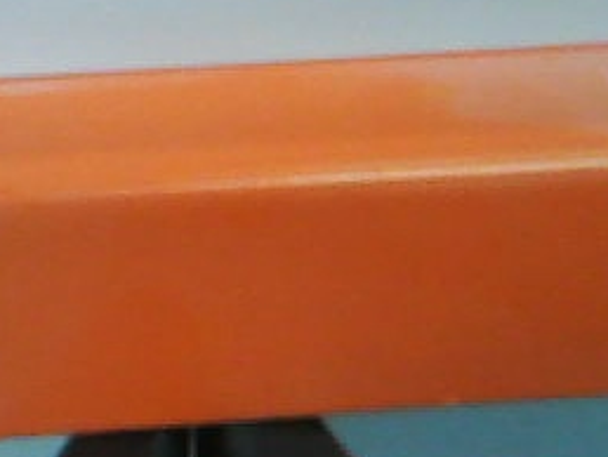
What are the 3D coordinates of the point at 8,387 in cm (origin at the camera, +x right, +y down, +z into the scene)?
(-2.3, 1.2, 9.1)

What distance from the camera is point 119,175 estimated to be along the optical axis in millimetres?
90

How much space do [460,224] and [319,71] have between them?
29 mm

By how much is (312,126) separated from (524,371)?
0.086ft

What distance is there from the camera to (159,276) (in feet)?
0.292

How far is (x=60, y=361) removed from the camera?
9.1 centimetres

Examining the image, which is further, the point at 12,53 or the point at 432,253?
the point at 12,53

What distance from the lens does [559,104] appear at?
0.338ft

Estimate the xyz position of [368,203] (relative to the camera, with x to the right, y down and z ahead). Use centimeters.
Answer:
(0.5, -0.2, 9.0)

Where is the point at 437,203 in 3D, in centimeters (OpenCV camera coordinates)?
(1.0, -0.2, 9.0)

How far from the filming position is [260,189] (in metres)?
0.089

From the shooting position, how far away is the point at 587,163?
0.092 m

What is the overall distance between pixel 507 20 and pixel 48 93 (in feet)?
0.163

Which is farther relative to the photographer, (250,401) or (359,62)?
(359,62)

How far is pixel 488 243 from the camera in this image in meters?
0.092

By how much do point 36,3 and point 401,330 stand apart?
0.051 meters

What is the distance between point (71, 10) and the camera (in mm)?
116

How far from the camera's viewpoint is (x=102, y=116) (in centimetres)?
10.5

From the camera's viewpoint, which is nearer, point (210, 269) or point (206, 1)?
point (210, 269)
